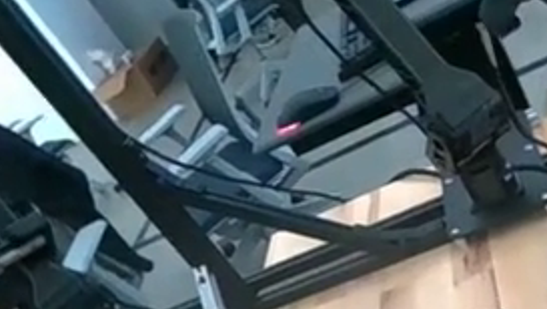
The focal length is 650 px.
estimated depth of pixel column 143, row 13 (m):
5.525
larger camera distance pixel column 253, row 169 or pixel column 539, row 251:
pixel column 253, row 169
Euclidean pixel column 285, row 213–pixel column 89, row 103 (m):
0.262
